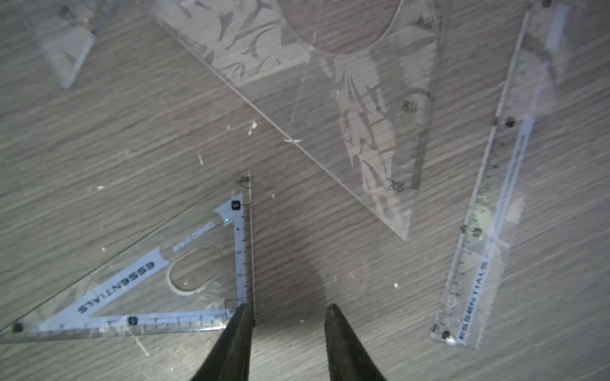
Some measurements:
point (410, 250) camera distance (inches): 3.9
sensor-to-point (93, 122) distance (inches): 3.5
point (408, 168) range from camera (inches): 3.8
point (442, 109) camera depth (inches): 3.7
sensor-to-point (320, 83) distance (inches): 3.6
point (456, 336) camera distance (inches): 4.1
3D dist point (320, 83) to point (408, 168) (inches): 2.1
